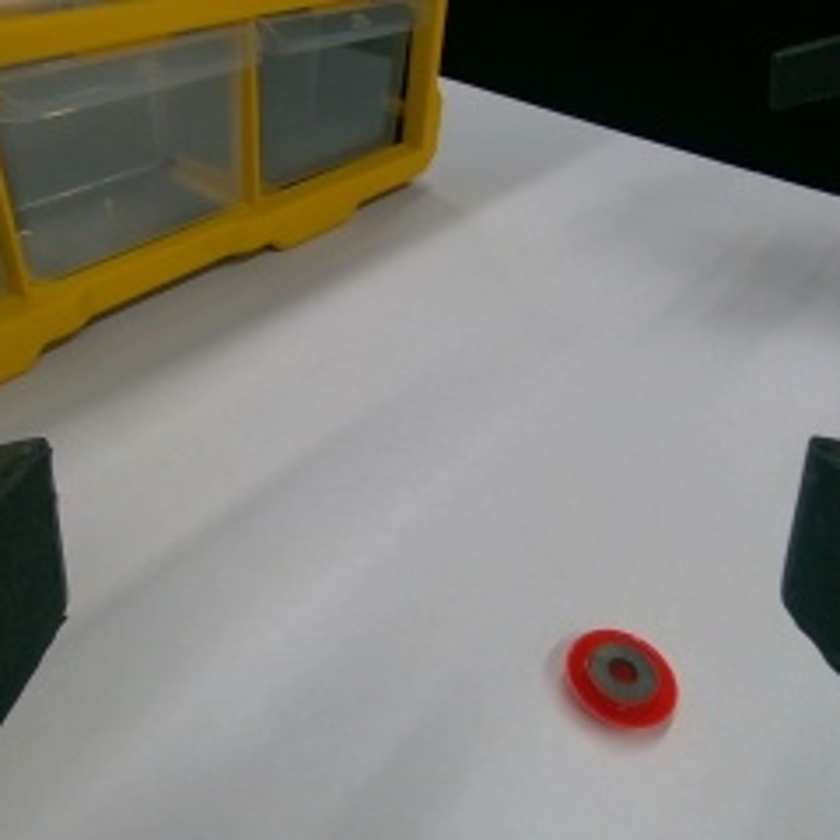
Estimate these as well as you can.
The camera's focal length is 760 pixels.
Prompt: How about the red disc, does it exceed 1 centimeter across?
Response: Yes.

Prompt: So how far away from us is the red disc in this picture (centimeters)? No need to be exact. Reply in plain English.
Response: It's 20 centimeters away.

